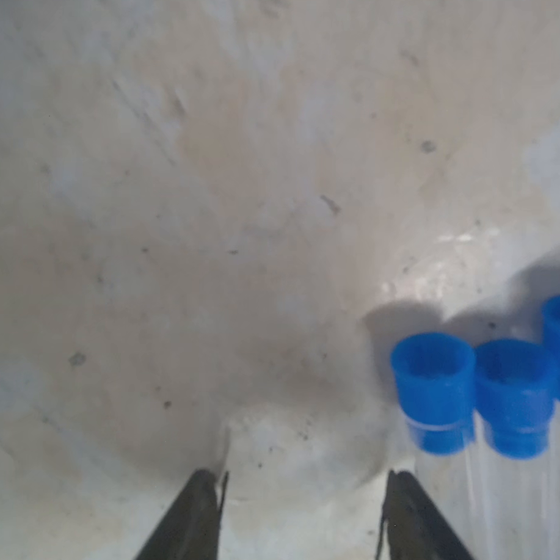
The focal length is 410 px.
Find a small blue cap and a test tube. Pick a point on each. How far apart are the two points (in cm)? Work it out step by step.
Small blue cap: at (433, 359), depth ≈ 7.8 cm
Test tube: at (515, 364), depth ≈ 7.9 cm
Difference in the image plane ≈ 1.6 cm
Depth difference = 7.9 − 7.8 = 0.1 cm
Total distance = √(difference in the image plane² + depth difference²) = √(1.6² + 0.1²) = 1.6 cm
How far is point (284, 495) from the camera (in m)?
0.094
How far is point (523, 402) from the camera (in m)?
0.074
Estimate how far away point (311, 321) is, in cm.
8.0
